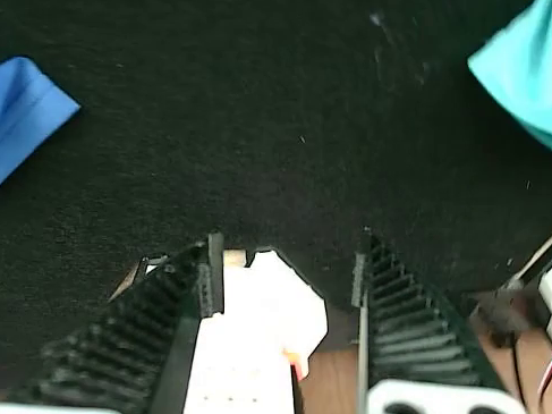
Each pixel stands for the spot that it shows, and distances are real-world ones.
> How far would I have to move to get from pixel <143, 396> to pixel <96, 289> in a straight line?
23.4 centimeters
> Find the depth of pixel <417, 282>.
11.0 centimeters
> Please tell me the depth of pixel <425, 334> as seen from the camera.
9.6 centimeters
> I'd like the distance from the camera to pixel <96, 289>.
30.3 centimeters
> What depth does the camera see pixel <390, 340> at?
9.5 centimeters
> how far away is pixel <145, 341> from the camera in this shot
9.5 centimeters
